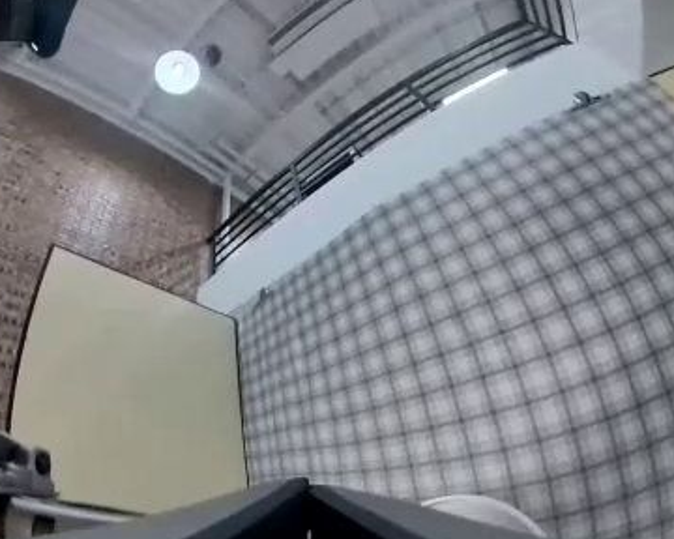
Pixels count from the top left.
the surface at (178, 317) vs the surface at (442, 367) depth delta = 291 mm
